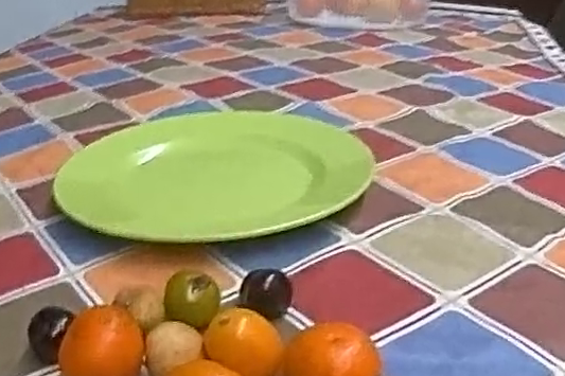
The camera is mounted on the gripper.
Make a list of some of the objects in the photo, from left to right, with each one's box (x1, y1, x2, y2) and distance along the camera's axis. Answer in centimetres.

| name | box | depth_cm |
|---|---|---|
| dark purple round fruit | [28, 306, 73, 364] | 28.3 |
| green oval plate | [53, 110, 375, 244] | 45.7 |
| light brown round fruit | [112, 286, 165, 335] | 29.4 |
| green round fruit | [163, 270, 220, 332] | 30.3 |
| dark purple round fruit | [239, 269, 293, 321] | 30.9 |

